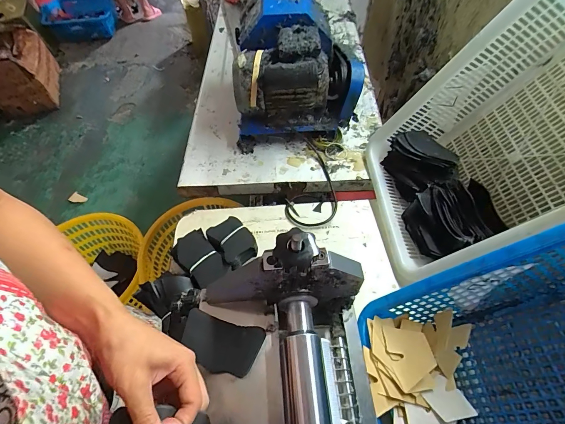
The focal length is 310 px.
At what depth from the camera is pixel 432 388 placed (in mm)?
464

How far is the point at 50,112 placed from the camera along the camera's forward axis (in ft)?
7.09

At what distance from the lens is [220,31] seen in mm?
1181

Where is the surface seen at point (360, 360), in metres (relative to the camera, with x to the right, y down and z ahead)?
(0.102, 0.194, 0.408)

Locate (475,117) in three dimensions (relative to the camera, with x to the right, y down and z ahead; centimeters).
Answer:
(40.3, -19.8, 64.9)

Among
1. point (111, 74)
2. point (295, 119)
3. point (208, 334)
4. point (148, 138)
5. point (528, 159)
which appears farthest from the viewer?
point (111, 74)

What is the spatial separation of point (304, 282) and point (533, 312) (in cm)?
35.5

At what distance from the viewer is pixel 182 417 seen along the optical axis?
25.7 cm

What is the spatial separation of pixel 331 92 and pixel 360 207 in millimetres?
289

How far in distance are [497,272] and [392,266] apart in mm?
226

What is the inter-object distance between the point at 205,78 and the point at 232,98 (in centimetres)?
15.5

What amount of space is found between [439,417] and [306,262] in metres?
0.35

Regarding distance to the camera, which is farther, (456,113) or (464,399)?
(456,113)

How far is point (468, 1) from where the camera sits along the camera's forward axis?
818 mm

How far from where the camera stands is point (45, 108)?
7.070 feet

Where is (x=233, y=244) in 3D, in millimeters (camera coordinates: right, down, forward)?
(-95, 64, 608)

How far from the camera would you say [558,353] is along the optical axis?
0.41 metres

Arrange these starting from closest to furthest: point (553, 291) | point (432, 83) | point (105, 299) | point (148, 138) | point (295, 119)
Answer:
point (105, 299) < point (553, 291) < point (432, 83) < point (295, 119) < point (148, 138)

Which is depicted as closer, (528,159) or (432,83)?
(528,159)

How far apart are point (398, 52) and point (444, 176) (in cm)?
84.7

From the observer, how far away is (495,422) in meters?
0.44

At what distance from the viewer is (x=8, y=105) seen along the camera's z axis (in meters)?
2.10
